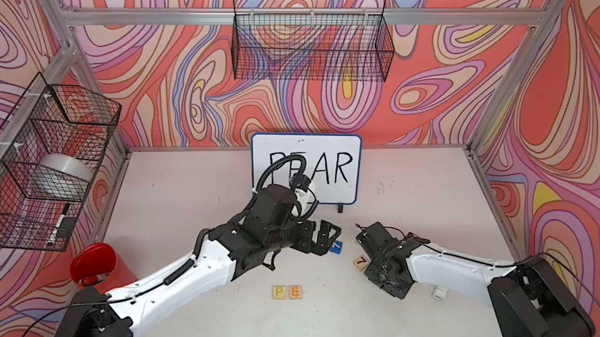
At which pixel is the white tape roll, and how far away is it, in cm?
(59, 174), 70.6 cm
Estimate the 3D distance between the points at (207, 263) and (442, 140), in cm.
102.1
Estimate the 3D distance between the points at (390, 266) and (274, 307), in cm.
33.8
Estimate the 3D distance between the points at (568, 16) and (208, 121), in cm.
98.1
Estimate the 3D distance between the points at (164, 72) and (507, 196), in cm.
106.7
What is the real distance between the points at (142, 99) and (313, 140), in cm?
54.2
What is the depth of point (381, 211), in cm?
107.8
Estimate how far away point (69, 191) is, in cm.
74.9
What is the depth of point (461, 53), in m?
1.020
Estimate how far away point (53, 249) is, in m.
0.702
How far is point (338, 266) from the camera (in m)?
0.951
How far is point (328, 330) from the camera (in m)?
0.862
